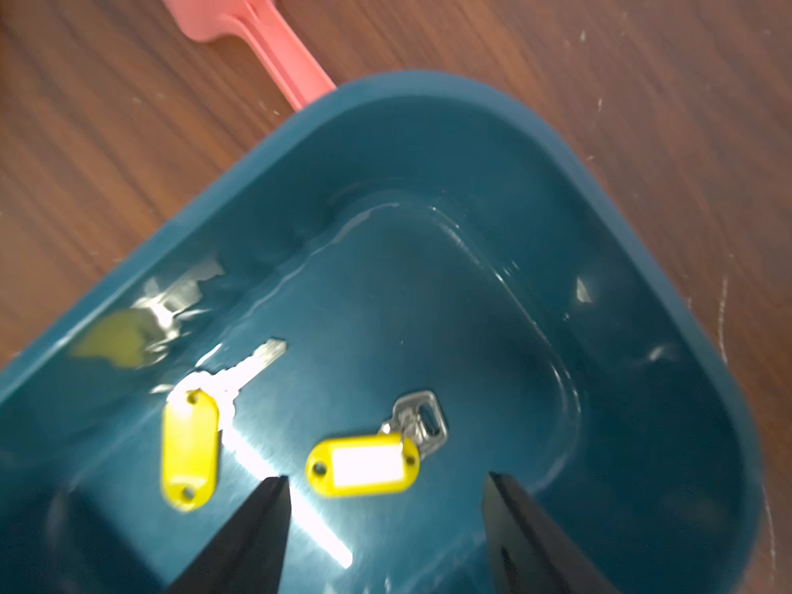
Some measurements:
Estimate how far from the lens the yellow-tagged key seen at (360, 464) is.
147 millimetres
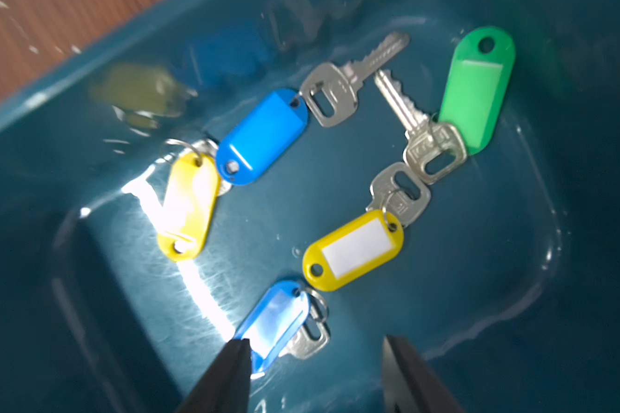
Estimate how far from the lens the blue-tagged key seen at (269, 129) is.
141 millimetres
